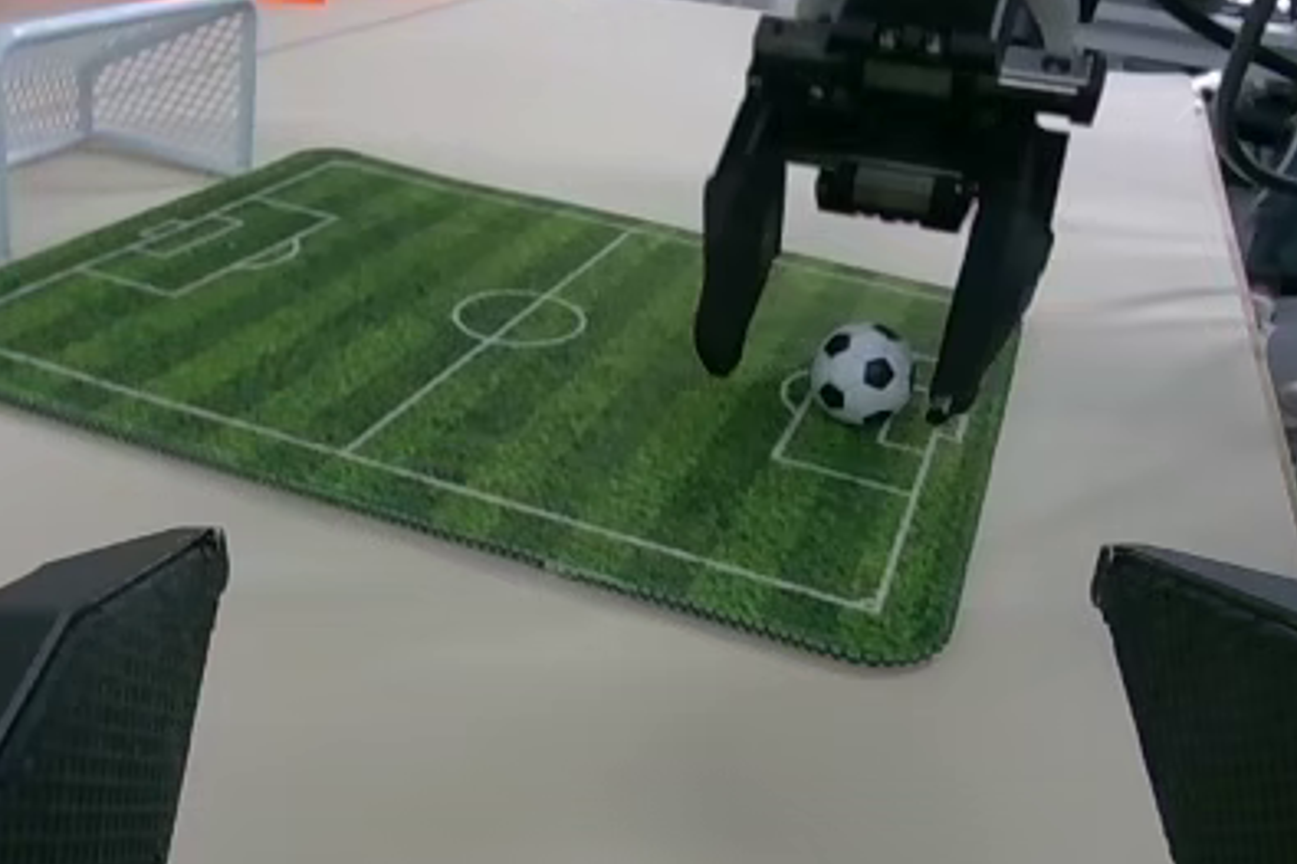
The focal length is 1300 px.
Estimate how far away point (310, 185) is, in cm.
38.3
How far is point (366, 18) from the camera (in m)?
0.652
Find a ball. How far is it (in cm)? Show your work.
Position in the image: (868, 363)
Opposite edges: (863, 323), (863, 425)
Apparent size = 425 - 323 = 102 px
Physical size ≈ 2.2 cm
Distance from the camera = focal length · physical size / apparent size = 1300 · 2.2 / 102 = 28.0 cm
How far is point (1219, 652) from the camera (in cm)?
8.4
